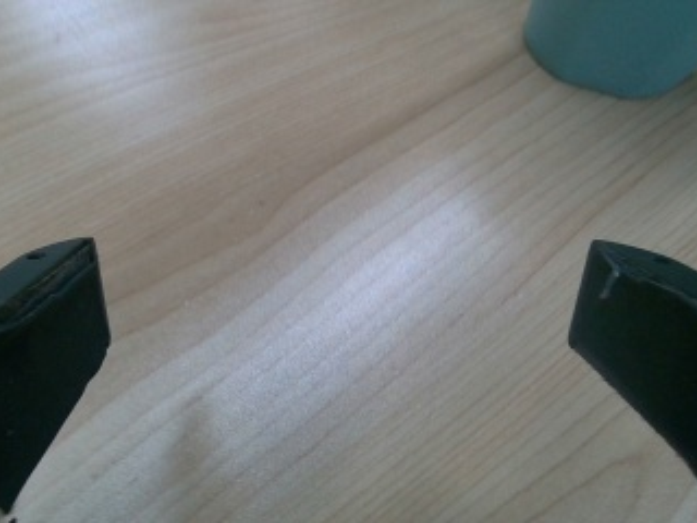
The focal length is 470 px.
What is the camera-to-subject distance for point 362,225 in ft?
0.545

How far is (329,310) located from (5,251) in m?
0.110

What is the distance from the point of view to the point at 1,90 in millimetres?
182

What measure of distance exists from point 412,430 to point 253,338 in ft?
0.175

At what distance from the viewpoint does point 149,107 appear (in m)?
0.185

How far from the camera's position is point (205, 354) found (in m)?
0.139

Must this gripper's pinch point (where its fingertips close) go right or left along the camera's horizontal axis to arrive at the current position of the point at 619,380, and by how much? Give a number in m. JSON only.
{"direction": "right", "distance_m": 0.052}

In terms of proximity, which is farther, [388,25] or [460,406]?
[388,25]

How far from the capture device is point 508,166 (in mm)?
185

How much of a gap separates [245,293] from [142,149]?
0.242 feet

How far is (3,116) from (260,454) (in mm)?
165

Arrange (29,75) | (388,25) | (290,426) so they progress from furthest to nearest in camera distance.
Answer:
1. (388,25)
2. (29,75)
3. (290,426)

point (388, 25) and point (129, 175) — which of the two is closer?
point (129, 175)

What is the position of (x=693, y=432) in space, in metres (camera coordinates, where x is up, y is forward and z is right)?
(-0.025, 0.074, 0.051)

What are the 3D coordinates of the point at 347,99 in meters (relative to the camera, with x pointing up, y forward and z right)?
(0.067, 0.196, -0.001)

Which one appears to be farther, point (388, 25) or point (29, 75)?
point (388, 25)

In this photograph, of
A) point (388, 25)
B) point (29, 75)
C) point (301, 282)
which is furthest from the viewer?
point (388, 25)

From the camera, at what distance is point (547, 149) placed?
191 mm

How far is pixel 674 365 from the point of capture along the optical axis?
0.249 feet

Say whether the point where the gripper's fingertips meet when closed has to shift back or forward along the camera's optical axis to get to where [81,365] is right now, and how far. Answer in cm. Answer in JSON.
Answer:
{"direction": "back", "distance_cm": 2.7}

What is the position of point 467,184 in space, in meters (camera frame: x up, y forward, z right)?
(0.029, 0.179, 0.043)

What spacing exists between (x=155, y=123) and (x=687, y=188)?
20.4 centimetres

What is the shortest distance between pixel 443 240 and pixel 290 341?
6.3 centimetres

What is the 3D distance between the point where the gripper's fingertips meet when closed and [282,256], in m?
0.053

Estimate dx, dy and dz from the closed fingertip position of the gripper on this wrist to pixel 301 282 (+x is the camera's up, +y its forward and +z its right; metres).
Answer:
(-0.011, 0.046, -0.011)

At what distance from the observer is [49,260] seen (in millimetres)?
76

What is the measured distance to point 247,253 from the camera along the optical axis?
0.514 ft
